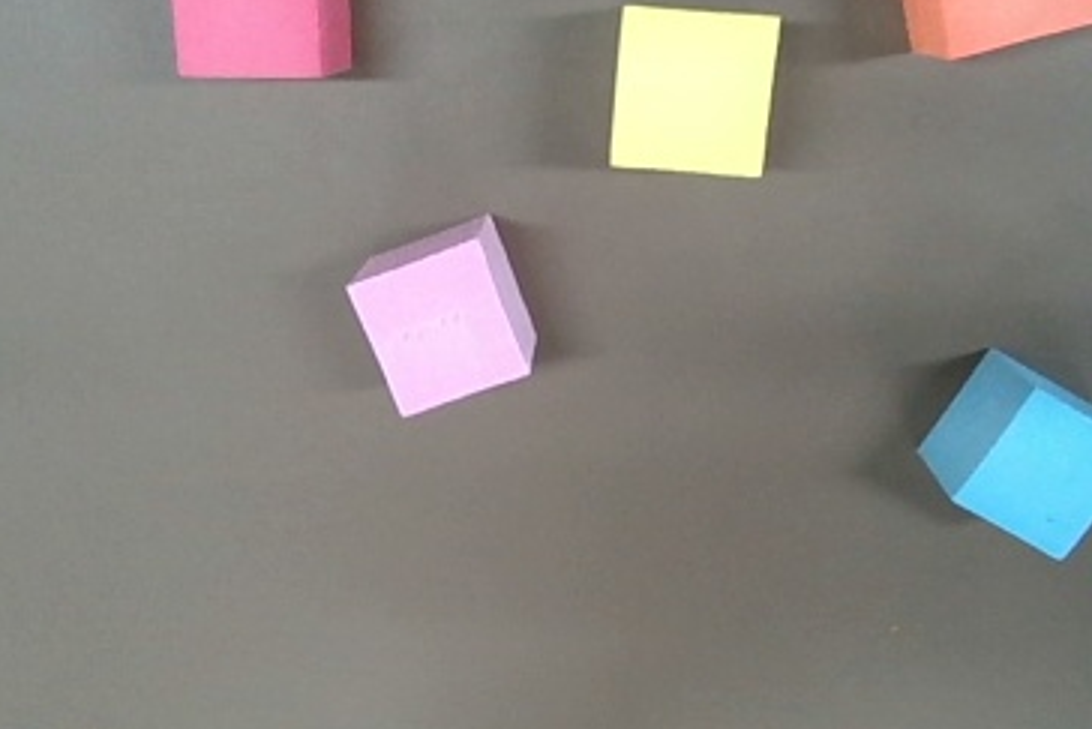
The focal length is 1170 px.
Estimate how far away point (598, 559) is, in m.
0.588
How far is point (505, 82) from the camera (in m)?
0.517
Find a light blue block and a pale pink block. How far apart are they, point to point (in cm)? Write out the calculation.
Light blue block: pixel (1021, 454), depth: about 49.5 cm
Pale pink block: pixel (442, 307), depth: about 48.9 cm
Difference in the image plane: about 25.4 cm
Depth difference = 49.5 - 48.9 = 0.6 cm
Total distance = sqrt(difference in the image plane^2 + depth difference^2) = sqrt(25.4^2 + 0.6^2) = 25.4 cm
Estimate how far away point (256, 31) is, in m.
0.457
